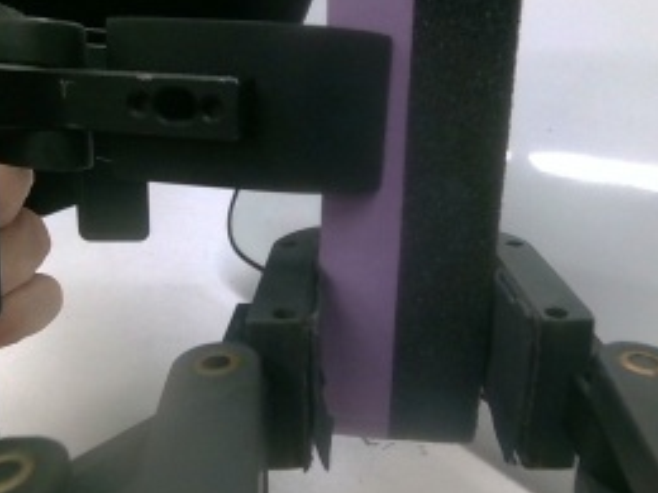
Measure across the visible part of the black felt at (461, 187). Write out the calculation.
Physical size ≈ 1.3 cm
Edge pixels: (406, 184), (499, 190)
Size in pixels = √((499 − 406)² + (190 − 184)²) = 93 px
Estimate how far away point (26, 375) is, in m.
0.287
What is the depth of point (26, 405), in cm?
26.6
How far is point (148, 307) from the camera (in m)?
0.330
